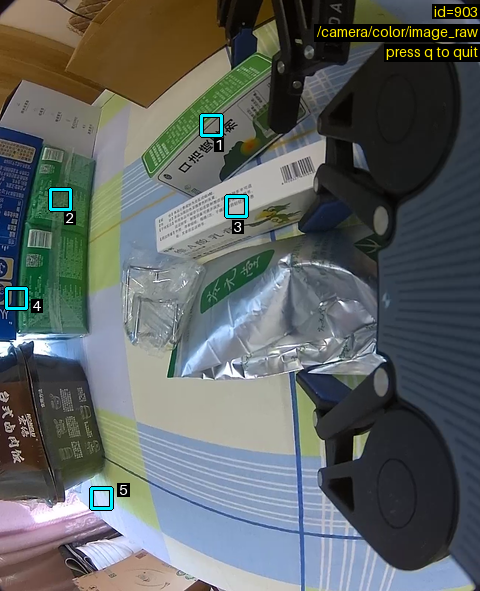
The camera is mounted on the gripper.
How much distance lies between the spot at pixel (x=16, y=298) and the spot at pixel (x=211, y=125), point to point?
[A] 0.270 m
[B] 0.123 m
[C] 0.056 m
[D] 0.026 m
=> A
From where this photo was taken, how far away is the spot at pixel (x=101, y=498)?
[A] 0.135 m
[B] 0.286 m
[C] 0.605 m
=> B
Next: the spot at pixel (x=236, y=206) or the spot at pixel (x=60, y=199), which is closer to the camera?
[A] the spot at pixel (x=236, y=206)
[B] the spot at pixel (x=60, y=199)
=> A
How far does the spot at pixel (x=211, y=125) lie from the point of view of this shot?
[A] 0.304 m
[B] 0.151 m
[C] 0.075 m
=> B
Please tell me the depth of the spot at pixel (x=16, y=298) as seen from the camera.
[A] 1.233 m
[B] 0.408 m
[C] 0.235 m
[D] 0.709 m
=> C
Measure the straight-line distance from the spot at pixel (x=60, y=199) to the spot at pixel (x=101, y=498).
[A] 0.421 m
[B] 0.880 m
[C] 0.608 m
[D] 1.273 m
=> A
